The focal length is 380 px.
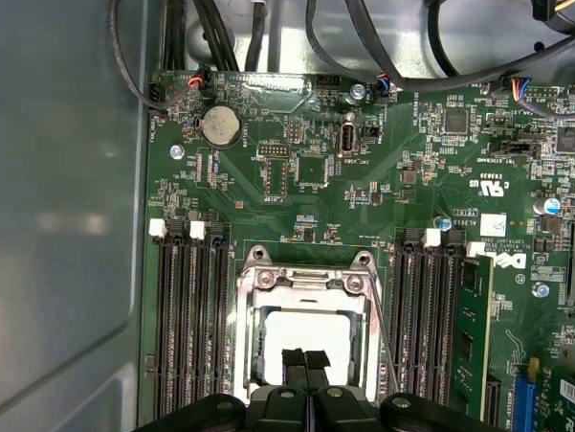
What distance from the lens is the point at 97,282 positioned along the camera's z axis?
0.532 ft

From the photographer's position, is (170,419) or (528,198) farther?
(528,198)

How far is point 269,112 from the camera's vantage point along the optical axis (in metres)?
0.200

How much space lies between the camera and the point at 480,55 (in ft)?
0.690

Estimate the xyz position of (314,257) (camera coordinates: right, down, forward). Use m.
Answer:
(0.014, 0.022, 0.201)

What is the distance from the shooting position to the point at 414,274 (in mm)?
197

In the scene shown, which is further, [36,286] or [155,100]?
[155,100]

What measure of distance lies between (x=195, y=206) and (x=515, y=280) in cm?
17.3

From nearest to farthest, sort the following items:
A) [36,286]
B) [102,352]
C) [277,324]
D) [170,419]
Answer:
[170,419], [36,286], [102,352], [277,324]

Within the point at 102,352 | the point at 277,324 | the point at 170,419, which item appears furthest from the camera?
the point at 277,324

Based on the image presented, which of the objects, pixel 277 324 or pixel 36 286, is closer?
pixel 36 286

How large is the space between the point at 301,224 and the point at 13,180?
128 millimetres

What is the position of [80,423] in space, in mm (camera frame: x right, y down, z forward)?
(-86, 87, 155)

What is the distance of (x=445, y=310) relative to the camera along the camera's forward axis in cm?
19.6

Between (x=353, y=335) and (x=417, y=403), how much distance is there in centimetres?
9.3

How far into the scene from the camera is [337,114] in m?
0.200

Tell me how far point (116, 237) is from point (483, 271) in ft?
0.562

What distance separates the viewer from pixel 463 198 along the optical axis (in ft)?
0.652

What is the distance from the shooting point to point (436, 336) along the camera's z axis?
0.197m

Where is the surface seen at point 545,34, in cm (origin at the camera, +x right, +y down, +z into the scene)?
(14.3, -10.0, 20.9)

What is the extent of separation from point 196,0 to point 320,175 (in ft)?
0.394

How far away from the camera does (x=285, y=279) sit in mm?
196

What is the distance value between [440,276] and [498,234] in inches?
1.51
